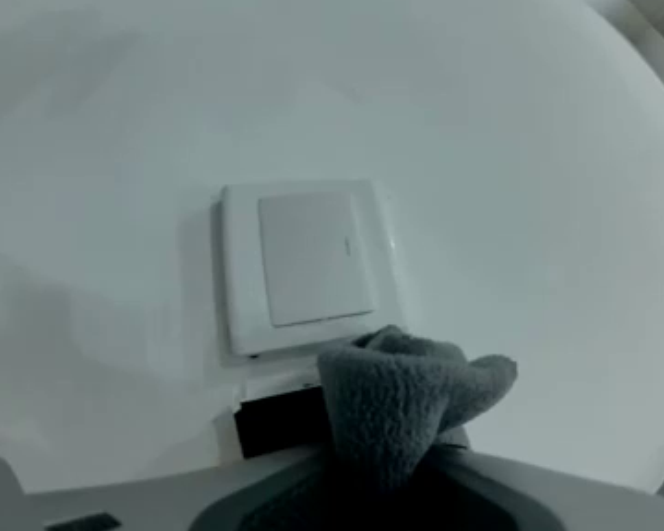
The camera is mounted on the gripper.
The bunched grey cloth seen at column 388, row 410 — depth? 71 millimetres
Depth reading at pixel column 519, row 229? 155 millimetres
What's the range from the camera to pixel column 379, row 467? 67 millimetres
I'd like to know the distance between the bunched grey cloth seen at column 388, row 410 and pixel column 355, row 424. 11 millimetres
What's the camera depth reading for pixel column 292, row 104? 165 millimetres
distance camera pixel column 355, row 424 72 millimetres
